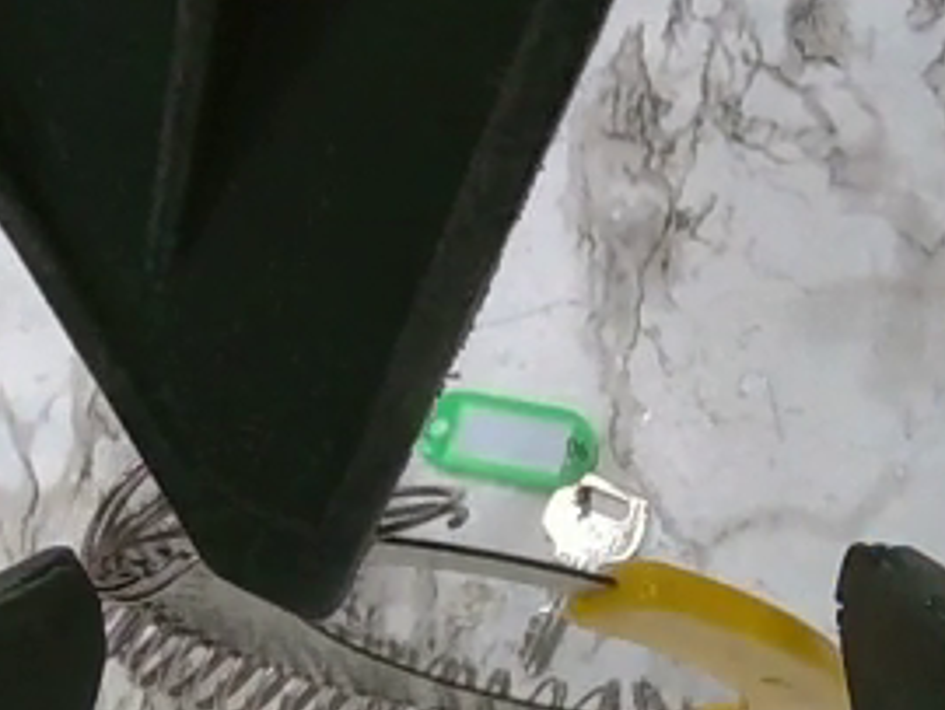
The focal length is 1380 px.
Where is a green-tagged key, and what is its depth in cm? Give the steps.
Location: (488, 438)
Edges: (502, 484), (519, 398)
Apparent size = √((519 − 502)² + (484 − 398)²) = 88 px
Physical size ≈ 2.3 cm
Distance from the camera = focal length × physical size ÷ apparent size = 1380 × 2.3 ÷ 88 = 36.1 cm
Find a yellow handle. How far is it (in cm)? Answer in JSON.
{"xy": [712, 617], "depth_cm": 18.5}
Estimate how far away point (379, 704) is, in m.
0.339
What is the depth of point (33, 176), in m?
0.103
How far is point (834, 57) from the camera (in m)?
0.387
